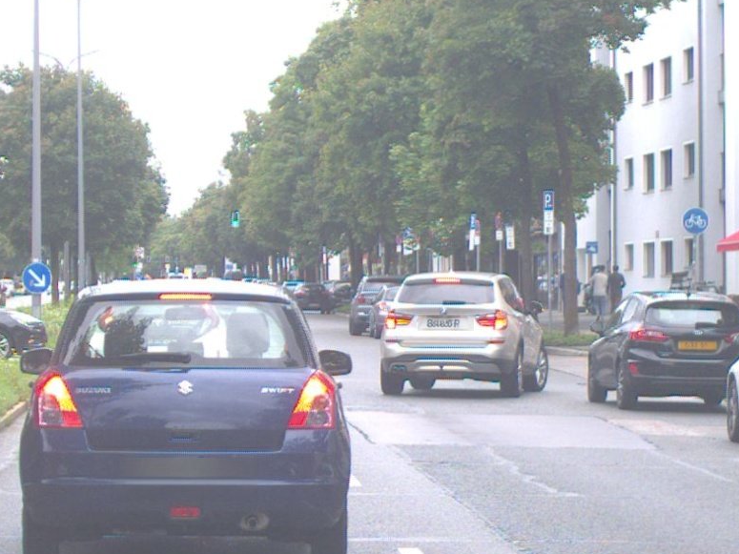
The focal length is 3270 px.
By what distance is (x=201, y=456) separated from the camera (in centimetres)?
1580

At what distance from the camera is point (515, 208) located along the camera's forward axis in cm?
7780

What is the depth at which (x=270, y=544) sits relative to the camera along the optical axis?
1633cm

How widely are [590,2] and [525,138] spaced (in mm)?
7074

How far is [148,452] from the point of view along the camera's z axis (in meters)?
15.8

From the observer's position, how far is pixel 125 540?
16.5 metres

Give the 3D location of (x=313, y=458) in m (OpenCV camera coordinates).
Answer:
(-0.28, 0.88, 15.95)

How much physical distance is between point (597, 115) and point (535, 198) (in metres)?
2.51

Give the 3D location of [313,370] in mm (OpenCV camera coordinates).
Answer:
(-277, 453, 15988)

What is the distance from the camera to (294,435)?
626 inches

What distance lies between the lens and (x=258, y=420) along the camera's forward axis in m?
15.9

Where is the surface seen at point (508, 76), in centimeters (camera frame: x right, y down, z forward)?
(296, -424, 6987)

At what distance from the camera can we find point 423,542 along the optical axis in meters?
19.2

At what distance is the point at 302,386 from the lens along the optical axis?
16.0 metres
